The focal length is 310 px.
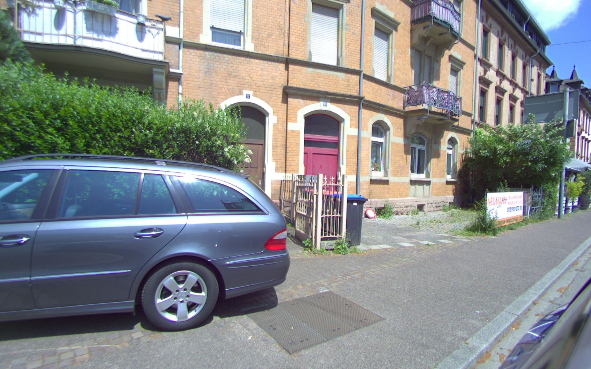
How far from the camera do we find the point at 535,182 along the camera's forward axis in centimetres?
1311

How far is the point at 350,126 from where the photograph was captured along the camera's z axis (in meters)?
10.0

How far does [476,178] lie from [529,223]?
5.08 m

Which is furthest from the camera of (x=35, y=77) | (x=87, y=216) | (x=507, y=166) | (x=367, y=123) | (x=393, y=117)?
(x=507, y=166)

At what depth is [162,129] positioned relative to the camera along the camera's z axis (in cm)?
448

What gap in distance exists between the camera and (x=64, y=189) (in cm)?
253

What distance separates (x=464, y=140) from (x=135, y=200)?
16.7 m

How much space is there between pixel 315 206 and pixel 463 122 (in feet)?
40.2

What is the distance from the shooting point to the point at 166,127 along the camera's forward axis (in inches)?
177

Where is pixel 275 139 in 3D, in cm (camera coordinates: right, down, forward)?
(-48, -122, 925)

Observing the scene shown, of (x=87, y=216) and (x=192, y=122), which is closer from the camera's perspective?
(x=87, y=216)

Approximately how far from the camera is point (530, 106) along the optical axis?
13.8 m

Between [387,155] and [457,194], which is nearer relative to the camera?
[387,155]

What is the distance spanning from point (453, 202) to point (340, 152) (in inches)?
309

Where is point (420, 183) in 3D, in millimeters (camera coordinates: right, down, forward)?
(5538, 90, 13106)

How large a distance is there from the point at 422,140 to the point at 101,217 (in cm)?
1392

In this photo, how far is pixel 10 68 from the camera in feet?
12.6

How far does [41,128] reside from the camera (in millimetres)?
3925

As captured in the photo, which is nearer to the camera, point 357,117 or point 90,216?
point 90,216

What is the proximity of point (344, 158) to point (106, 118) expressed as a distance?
7251 mm

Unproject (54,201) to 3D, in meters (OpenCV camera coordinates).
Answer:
(-1.89, 0.16, 2.44)

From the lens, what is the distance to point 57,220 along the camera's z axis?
7.90 feet

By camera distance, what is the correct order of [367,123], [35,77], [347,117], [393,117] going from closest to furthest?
[35,77], [347,117], [367,123], [393,117]
